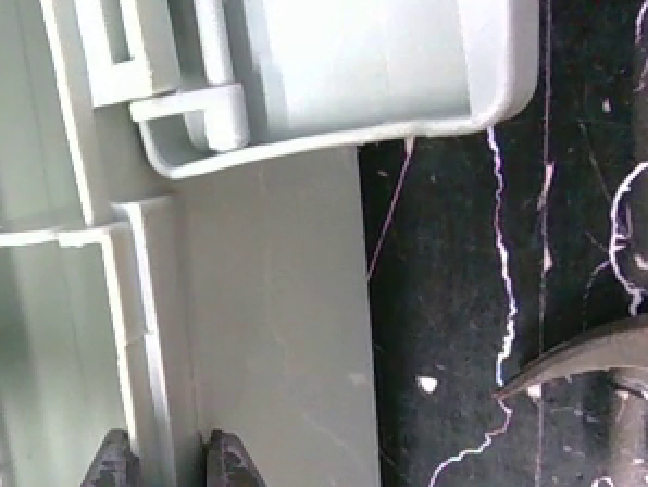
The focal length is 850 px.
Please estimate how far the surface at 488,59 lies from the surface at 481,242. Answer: 10.1 centimeters
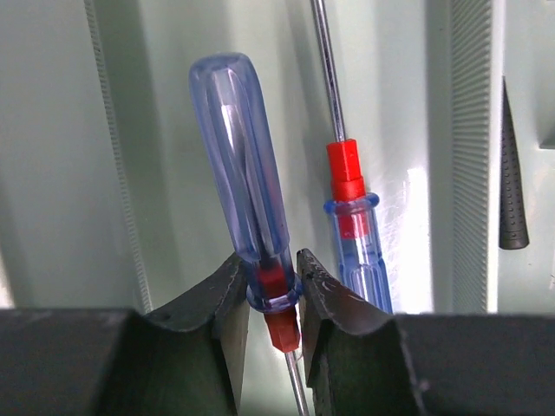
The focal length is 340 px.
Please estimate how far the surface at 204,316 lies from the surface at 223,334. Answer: 0.6 centimeters
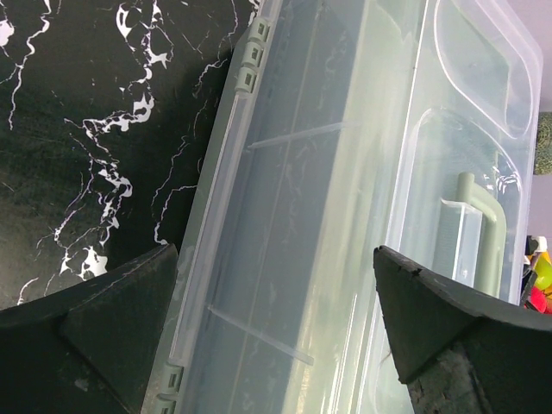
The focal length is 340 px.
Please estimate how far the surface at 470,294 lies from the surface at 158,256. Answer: 10.5 centimeters
